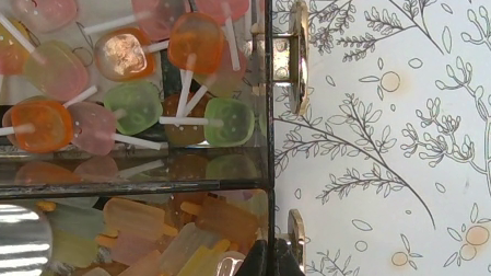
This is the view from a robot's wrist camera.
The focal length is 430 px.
left or right for the leafy cloth at pixel [449, 145]
Use a full sentence.
The lateral correction needed for the leafy cloth at pixel [449, 145] is to the right.
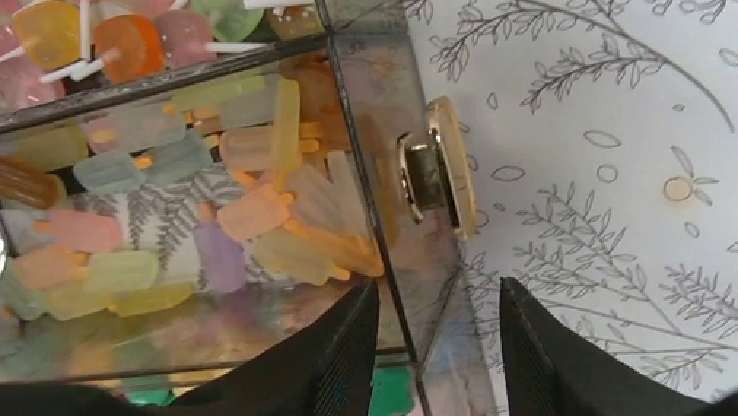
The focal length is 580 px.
left or right for the cloth at pixel [703, 79]
Use a full sentence.
The lateral correction needed for the cloth at pixel [703, 79] is to the right.
